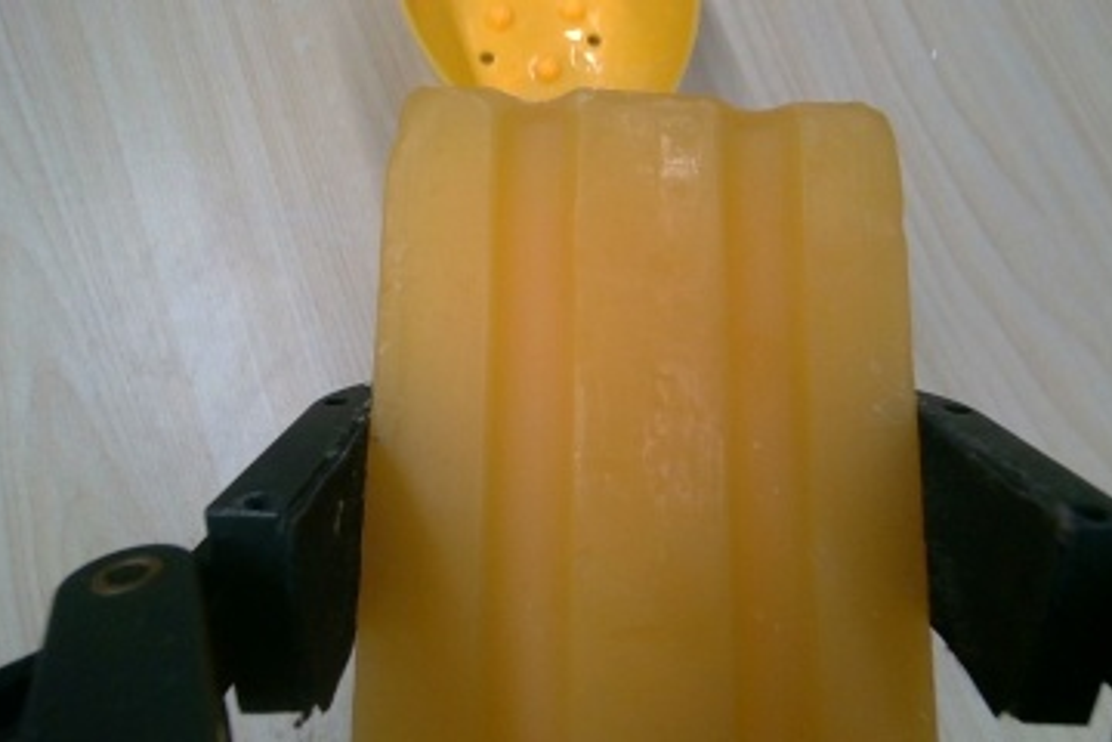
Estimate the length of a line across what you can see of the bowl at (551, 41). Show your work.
Physical span ≈ 8.0 cm
Edges: (424, 51), (690, 51)
Apparent span = 690 − 424 = 266 px
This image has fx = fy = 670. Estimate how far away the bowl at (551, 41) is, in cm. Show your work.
Distance from the camera = focal length × physical span ÷ apparent span = 670 × 8.0 ÷ 266 = 20.2 cm
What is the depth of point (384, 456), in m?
0.08
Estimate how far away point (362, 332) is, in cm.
19.9
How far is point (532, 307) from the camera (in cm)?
8.2
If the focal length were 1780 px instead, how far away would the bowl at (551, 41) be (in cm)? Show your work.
Distance from the camera = focal length × physical span ÷ apparent span = 1780 × 8.0 ÷ 266 = 53.5 cm
